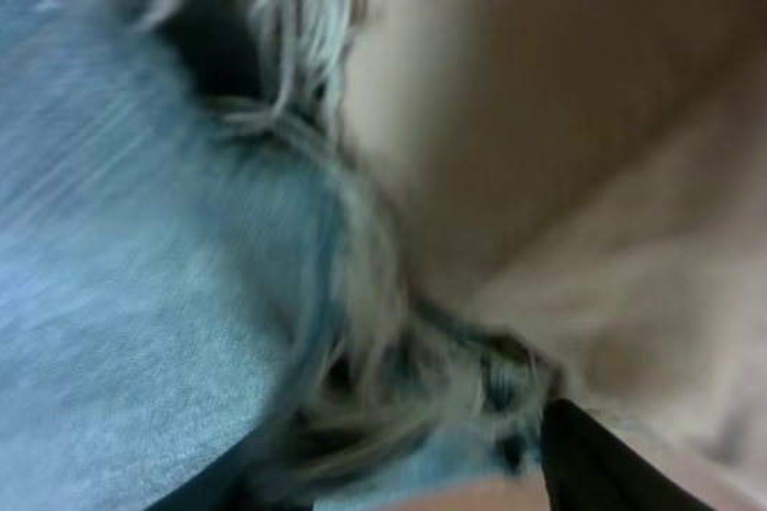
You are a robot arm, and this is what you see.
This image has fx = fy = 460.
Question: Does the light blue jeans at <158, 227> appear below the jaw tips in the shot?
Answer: no

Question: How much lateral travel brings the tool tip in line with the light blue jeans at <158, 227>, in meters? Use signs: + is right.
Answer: -0.047

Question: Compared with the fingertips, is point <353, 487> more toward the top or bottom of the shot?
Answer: bottom

